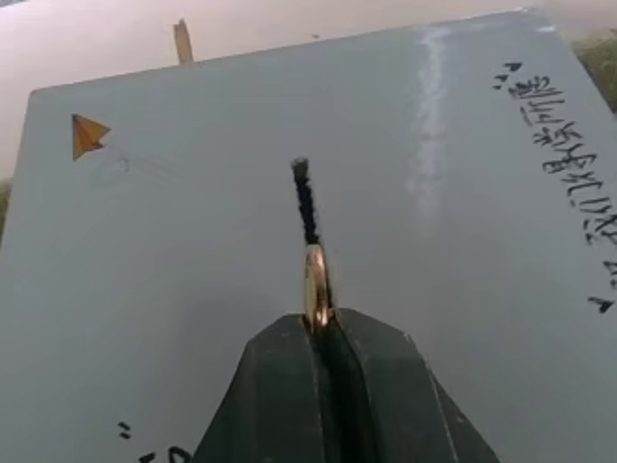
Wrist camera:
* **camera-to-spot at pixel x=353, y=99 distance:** 15.4 cm
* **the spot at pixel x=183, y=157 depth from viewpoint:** 14.6 cm
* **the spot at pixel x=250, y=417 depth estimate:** 6.9 cm
